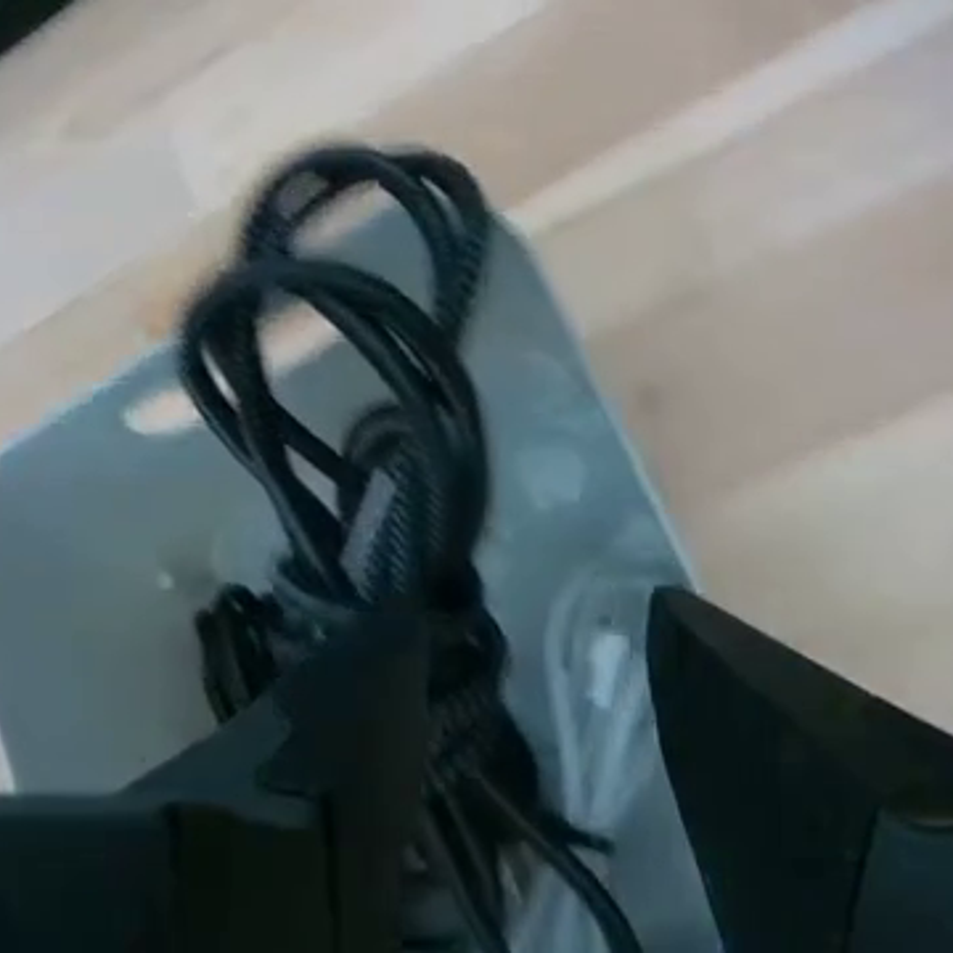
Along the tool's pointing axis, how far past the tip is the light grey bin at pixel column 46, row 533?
8.3 cm
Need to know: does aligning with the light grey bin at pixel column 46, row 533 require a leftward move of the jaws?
yep
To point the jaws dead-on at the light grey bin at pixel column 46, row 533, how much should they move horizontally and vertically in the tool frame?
left by 10.3 cm, down by 2.2 cm
